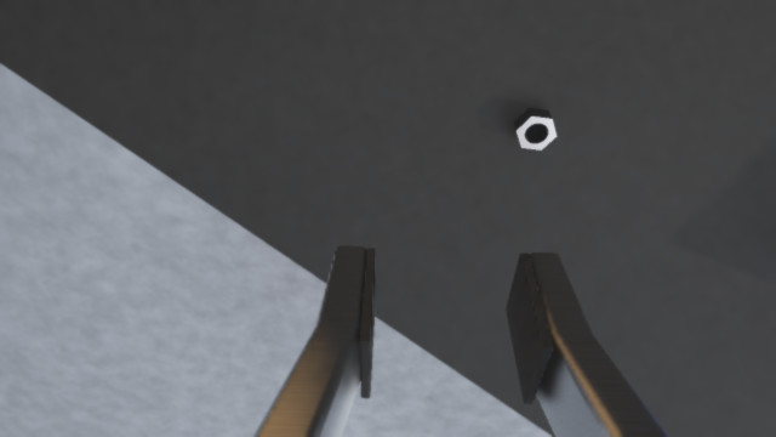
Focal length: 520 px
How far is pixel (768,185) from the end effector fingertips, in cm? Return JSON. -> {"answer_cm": 15.5}
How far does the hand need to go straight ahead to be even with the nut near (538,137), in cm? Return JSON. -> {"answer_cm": 7.5}
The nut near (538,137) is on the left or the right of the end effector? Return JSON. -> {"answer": "right"}
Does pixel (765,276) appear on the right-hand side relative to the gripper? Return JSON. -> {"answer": true}
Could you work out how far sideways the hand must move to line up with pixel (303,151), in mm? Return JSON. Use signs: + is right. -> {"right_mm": -49}
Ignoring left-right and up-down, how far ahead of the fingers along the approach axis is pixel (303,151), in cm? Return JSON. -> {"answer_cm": 7.9}
